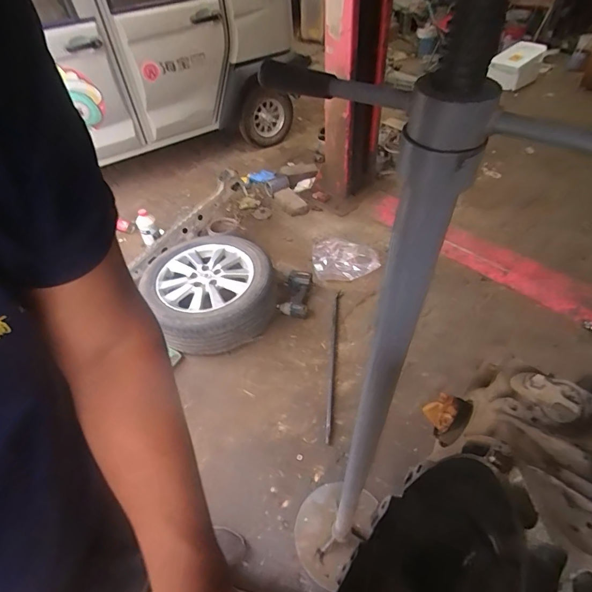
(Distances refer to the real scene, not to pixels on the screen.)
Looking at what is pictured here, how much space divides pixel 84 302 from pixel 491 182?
8.391 ft

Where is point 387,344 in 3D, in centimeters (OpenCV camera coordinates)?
(37.3, 19.8, 155.0)

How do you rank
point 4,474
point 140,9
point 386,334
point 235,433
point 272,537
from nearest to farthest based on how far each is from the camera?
point 4,474
point 272,537
point 235,433
point 386,334
point 140,9

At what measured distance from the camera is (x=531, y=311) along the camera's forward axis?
167.9 cm

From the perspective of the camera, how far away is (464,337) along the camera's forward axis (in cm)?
161.9

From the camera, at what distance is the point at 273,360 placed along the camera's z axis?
159.8 cm

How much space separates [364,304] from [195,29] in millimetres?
1663

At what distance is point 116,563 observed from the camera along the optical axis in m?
0.42

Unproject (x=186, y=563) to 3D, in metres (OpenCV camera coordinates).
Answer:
(-0.091, 0.221, 0.314)

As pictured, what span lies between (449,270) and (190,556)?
180.8 cm

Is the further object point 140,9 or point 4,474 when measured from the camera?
point 140,9

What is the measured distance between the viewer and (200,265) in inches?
67.36

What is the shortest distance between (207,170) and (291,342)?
154.2cm

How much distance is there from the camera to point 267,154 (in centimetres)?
265.0

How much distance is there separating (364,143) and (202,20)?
1062 millimetres

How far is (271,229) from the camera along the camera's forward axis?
2220mm

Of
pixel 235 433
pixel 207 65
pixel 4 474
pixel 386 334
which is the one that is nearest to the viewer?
pixel 4 474

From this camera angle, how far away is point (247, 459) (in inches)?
51.95

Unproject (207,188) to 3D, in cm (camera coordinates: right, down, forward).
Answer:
(-61.0, -73.9, 261.0)

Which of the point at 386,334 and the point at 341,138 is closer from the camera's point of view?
the point at 386,334

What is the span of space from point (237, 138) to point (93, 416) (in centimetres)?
254.1

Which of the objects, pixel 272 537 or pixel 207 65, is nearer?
pixel 272 537

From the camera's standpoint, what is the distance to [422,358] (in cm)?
153.4
